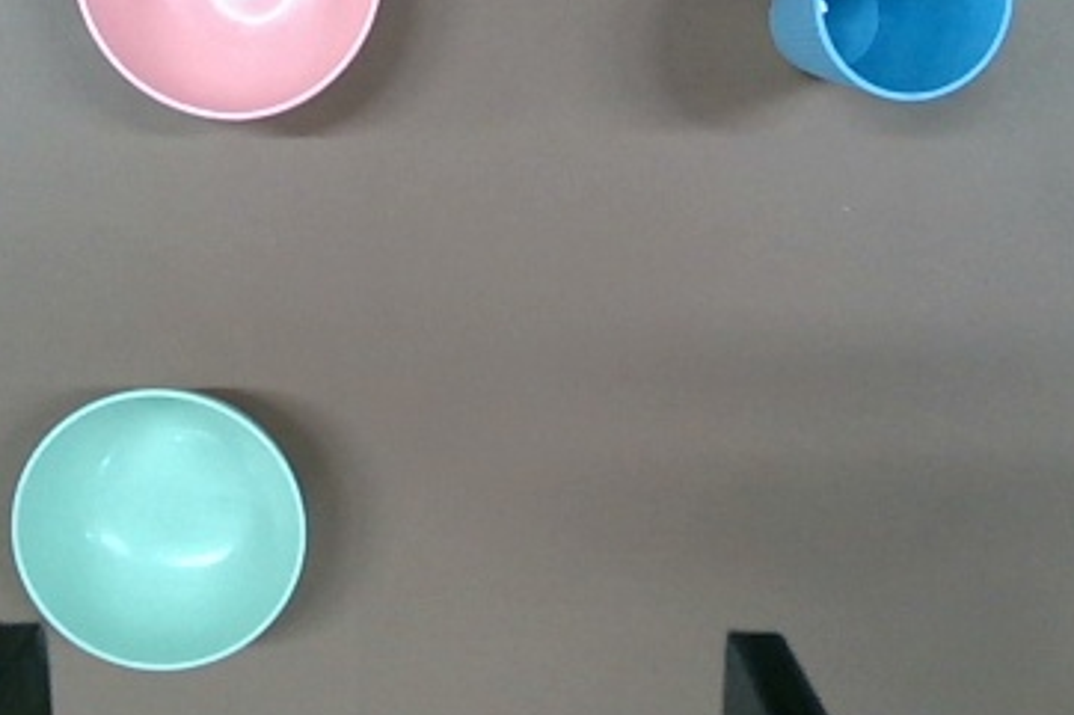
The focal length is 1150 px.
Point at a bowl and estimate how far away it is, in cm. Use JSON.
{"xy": [158, 529], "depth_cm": 58.0}
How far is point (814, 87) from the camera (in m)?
0.571
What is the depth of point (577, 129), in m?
0.568
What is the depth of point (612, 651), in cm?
59.9
